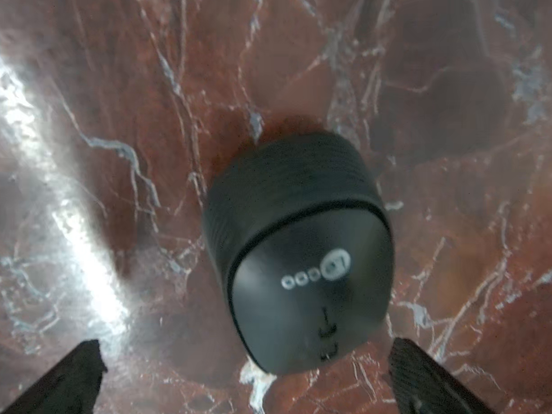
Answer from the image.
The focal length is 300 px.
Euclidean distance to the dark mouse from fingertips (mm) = 42
